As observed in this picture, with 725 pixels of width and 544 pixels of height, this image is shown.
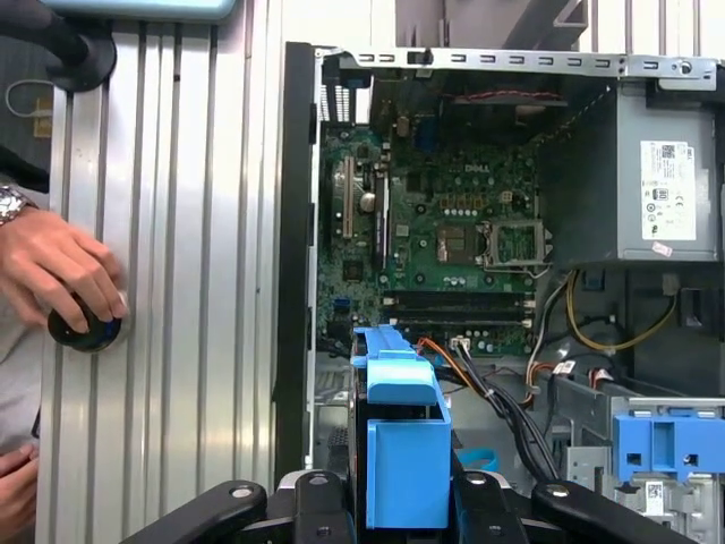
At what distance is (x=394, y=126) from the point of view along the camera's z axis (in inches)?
18.83

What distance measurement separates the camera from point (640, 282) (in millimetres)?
475

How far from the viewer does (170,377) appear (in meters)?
0.494

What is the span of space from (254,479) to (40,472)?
9.23 inches

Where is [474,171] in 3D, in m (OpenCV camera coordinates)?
(0.124, -0.115, 0.488)

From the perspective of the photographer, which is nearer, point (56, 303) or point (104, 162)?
point (56, 303)

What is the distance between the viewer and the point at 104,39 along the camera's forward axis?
0.504 meters

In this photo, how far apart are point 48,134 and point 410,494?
5.484ft

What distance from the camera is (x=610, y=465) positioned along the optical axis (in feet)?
1.096

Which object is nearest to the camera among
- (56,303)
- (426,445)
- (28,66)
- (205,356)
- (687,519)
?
(426,445)

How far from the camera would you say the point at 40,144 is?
1373mm

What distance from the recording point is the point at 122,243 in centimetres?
49.8

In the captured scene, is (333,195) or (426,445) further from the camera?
(333,195)

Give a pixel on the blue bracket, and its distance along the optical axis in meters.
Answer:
(402, 443), 0.109 meters

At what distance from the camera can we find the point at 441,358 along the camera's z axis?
0.441 meters

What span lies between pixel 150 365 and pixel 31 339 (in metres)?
0.328

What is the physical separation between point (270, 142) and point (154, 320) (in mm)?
236

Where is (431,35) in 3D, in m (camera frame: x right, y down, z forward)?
(0.079, -0.268, 0.495)
